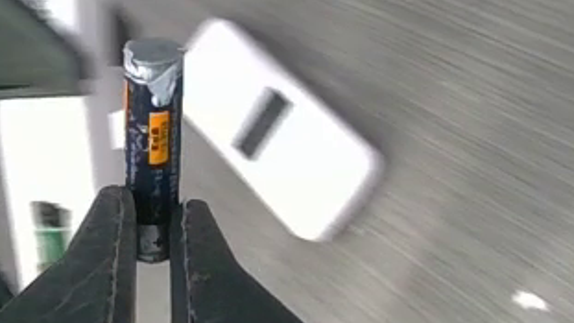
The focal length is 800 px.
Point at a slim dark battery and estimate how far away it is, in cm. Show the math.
Position in the image: (150, 59)
Edges: (154, 39), (154, 261)
Apparent size = 261 - 39 = 222 px
Physical size ≈ 3.4 cm
Depth = focal length * physical size / apparent size = 800 * 3.4 / 222 = 12.3 cm
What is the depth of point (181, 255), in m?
0.107
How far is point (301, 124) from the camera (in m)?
0.384
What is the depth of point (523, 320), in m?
0.312
